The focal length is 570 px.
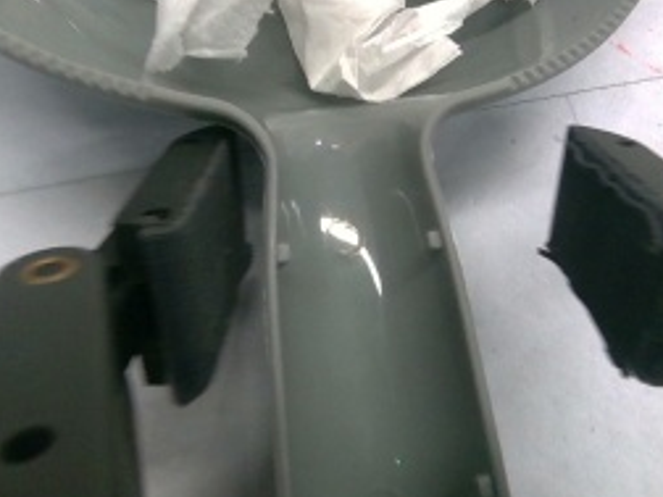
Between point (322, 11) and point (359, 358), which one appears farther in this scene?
point (322, 11)

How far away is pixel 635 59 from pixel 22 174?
14.4 cm

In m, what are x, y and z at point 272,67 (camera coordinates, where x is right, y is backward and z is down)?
(-0.011, -0.109, -0.035)

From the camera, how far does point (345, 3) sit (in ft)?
0.34

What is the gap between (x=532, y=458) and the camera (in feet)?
0.36

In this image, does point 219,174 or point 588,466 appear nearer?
point 219,174

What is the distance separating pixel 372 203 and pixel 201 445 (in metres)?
0.05

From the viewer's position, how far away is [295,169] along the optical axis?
8.8cm

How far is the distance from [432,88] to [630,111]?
2.39 inches

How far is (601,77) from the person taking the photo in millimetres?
135

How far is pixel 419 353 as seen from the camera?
7.9 cm

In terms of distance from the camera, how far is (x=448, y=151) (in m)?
0.12

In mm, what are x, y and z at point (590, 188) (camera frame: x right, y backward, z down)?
(41, -86, -9)

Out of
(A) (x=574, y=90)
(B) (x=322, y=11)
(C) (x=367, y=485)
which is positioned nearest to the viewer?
(C) (x=367, y=485)

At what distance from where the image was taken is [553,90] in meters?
0.13

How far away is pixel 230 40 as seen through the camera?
0.10 meters

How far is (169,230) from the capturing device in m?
0.07

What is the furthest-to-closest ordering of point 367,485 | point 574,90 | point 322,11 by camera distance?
point 574,90 → point 322,11 → point 367,485

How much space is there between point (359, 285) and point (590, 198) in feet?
0.13

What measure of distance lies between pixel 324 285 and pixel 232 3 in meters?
0.05

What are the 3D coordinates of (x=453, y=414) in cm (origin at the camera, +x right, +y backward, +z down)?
(1.6, -7.5, 2.2)
